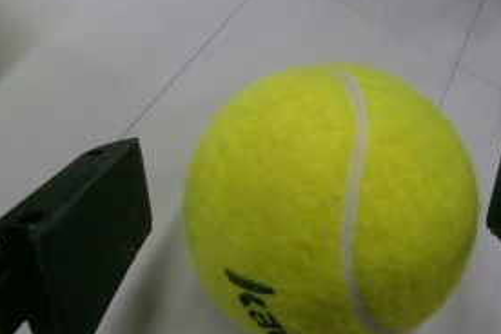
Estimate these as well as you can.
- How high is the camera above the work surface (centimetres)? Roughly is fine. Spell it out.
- twelve centimetres
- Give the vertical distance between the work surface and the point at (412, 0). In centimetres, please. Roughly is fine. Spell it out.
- zero centimetres
